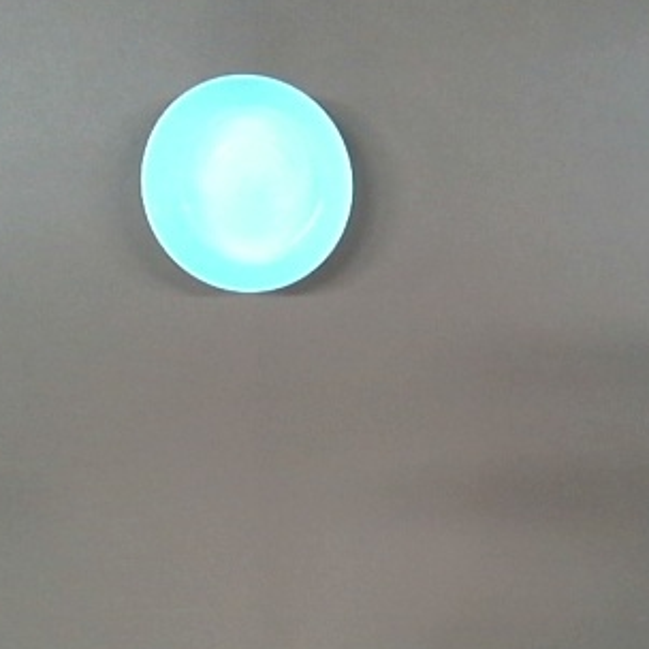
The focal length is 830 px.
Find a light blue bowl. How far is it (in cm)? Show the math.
Position in the image: (246, 171)
Opposite edges: (246, 75), (246, 291)
Size in pixels = 291 - 75 = 216 px
Actual size ≈ 12.3 cm
Distance from the camera = focal length * actual size / size in pixels = 830 * 12.3 / 216 = 47.3 cm
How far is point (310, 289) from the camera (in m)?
0.532
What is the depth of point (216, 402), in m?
0.550
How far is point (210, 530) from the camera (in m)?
0.573
